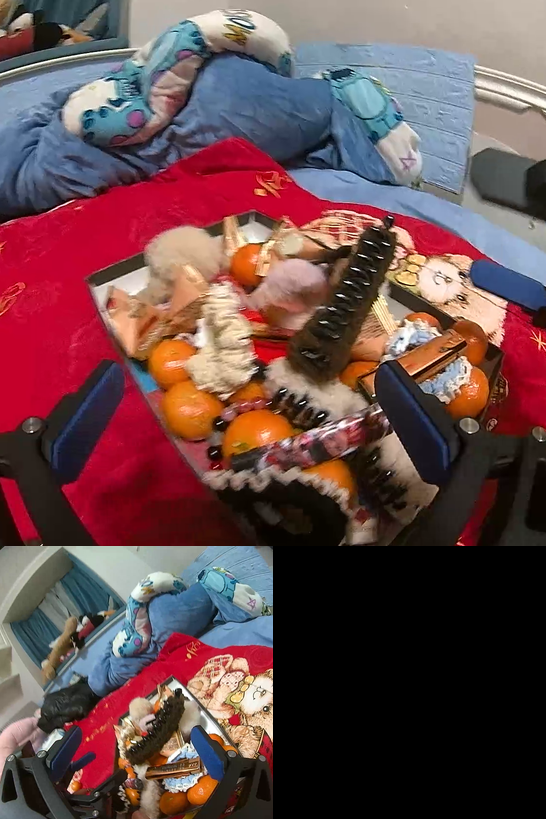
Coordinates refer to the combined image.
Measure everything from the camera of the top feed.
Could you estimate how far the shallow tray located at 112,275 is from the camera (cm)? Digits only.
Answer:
26.4
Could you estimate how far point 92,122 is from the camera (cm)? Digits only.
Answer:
46.3
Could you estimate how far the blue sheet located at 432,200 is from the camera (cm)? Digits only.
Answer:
54.6
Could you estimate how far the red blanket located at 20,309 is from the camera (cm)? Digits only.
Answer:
25.2
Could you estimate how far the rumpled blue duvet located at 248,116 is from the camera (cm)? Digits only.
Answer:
53.4
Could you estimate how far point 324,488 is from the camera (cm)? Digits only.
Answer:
10.2
